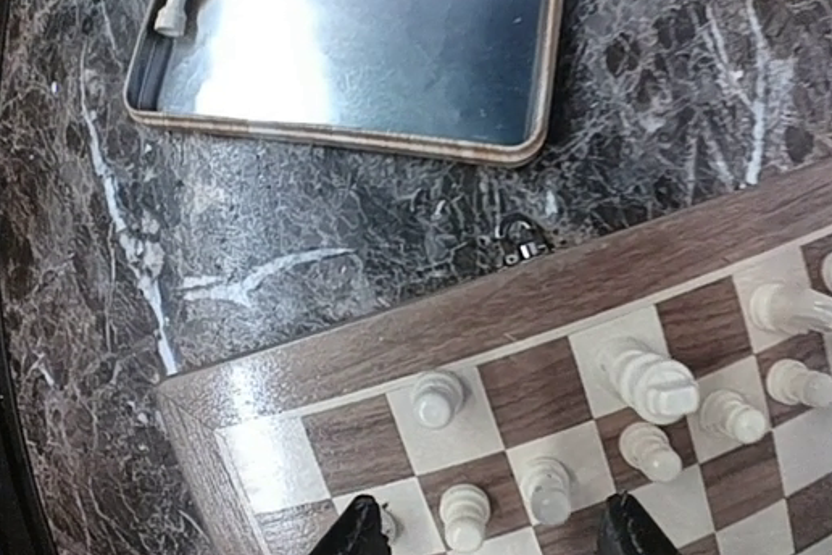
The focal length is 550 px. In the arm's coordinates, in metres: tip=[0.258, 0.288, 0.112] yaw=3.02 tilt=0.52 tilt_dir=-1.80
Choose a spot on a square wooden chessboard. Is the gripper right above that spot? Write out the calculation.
Square wooden chessboard: at (805, 523)
Where the gripper would land: (479, 421)
Gap right in the picture ~ 0.126 m
Gap up in the picture ~ -0.052 m
Picture right, in the arm's axes = (cos(yaw), sin(yaw)) = (cos(3.02), sin(3.02)) = (-0.993, 0.121)
Picture up, in the arm's axes = (-sin(yaw), cos(yaw)) = (-0.121, -0.993)
Move = gap right * picture right + gap up * picture up = 0.126 * (-0.993, 0.121) + (-0.052) * (-0.121, -0.993) = (-0.119, 0.067) m
Goal = tip + move = (0.258, 0.288) + (-0.119, 0.067) = (0.139, 0.355) m
Length of the move = sqrt((-0.119)**2 + 0.067**2) = 0.137 m
Lined up (within 0.02 m)? 0.137 >= 0.02, so no
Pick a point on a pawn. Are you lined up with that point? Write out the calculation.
Pawn: at (794, 384)
Where the gripper would land: (479, 421)
Gap right in the picture ~ 0.104 m
Gap up in the picture ~ 0.009 m
Picture right, in the arm's axes = (cos(yaw), sin(yaw)) = (cos(3.02), sin(3.02)) = (-0.993, 0.121)
Picture up, in the arm's axes = (-sin(yaw), cos(yaw)) = (-0.121, -0.993)
Move = gap right * picture right + gap up * picture up = 0.104 * (-0.993, 0.121) + 0.009 * (-0.121, -0.993) = (-0.104, 0.004) m
Goal = tip + move = (0.258, 0.288) + (-0.104, 0.004) = (0.154, 0.292) m
Length of the move = sqrt((-0.104)**2 + 0.004**2) = 0.104 m
Lined up (within 0.02 m)? 0.104 >= 0.02, so no
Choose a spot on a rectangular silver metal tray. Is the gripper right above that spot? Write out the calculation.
Rectangular silver metal tray: at (397, 31)
Where the gripper would land: (479, 421)
Gap right in the picture ~ -0.031 m
Gap up in the picture ~ 0.140 m
Picture right, in the arm's axes = (cos(yaw), sin(yaw)) = (cos(3.02), sin(3.02)) = (-0.993, 0.121)
Picture up, in the arm's axes = (-sin(yaw), cos(yaw)) = (-0.121, -0.993)
Move = gap right * picture right + gap up * picture up = -0.031 * (-0.993, 0.121) + 0.140 * (-0.121, -0.993) = (0.014, -0.143) m
Goal = tip + move = (0.258, 0.288) + (0.014, -0.143) = (0.272, 0.145) m
Length of the move = sqrt(0.014**2 + (-0.143)**2) = 0.144 m
Lined up (within 0.02 m)? 0.144 >= 0.02, so no
